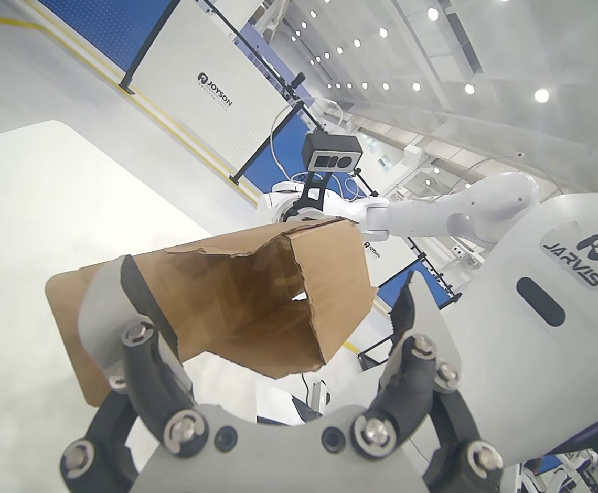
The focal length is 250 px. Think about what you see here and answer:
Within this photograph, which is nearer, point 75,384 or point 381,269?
point 75,384

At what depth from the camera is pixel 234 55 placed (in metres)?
2.402

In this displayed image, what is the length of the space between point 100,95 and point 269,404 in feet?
8.770

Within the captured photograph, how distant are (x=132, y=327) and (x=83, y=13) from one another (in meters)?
3.464

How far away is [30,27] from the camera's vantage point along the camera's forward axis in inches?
69.43

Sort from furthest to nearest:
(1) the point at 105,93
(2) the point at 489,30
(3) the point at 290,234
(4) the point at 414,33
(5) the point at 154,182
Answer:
(4) the point at 414,33, (2) the point at 489,30, (1) the point at 105,93, (5) the point at 154,182, (3) the point at 290,234

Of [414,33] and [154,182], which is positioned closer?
[154,182]

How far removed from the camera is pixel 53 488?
17.4 centimetres

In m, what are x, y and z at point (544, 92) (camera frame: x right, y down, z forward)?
(3.514, -2.218, 3.574)

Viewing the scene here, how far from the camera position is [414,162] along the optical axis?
6071 millimetres

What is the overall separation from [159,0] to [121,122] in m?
1.188

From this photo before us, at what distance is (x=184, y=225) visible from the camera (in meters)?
0.632

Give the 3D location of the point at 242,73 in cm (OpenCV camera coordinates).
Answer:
(-55.9, -170.4, 248.9)

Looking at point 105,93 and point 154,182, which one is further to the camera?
point 105,93

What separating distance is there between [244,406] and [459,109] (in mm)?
6436

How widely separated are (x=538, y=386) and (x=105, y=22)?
3513mm

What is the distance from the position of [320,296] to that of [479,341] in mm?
318

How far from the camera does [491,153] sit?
4983 millimetres

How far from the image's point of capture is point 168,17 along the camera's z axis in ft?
7.117

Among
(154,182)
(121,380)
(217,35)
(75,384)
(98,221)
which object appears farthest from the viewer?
(217,35)

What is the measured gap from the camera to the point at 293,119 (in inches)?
110.22

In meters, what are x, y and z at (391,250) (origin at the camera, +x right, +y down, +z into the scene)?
(1.341, 0.060, 3.725)

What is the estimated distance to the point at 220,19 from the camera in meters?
2.369
